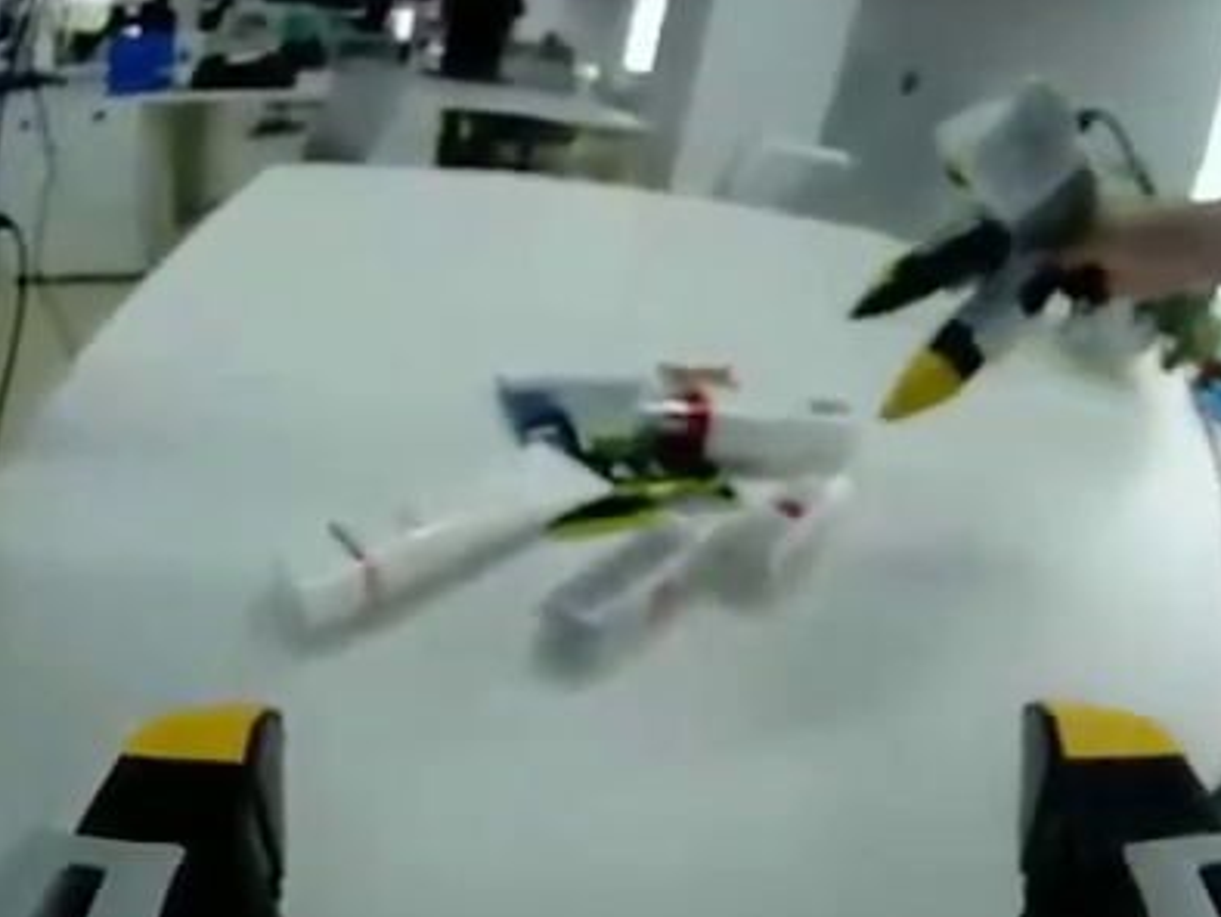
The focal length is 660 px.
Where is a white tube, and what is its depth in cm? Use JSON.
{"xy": [457, 528], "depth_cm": 29.5}
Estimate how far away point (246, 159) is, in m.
2.298
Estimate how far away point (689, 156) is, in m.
2.840
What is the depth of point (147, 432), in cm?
32.2
